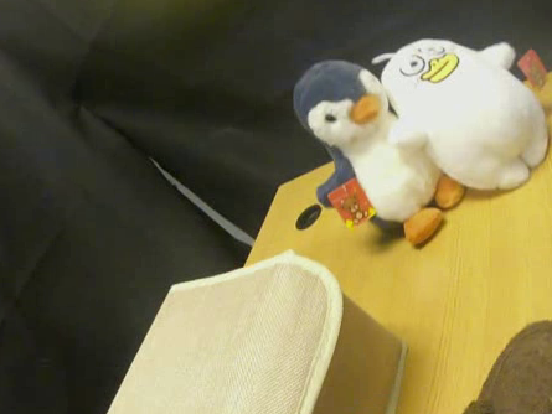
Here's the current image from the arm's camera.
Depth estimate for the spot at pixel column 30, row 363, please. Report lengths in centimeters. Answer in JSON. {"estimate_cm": 71.5}
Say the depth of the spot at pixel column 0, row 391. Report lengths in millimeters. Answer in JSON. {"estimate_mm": 643}
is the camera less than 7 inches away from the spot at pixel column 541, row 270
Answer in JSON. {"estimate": false}
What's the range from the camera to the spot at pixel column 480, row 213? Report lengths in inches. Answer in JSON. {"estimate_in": 16.1}
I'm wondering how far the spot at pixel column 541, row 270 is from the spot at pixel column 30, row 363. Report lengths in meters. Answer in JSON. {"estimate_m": 0.941}
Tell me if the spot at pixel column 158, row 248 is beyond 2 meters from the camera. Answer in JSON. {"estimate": false}
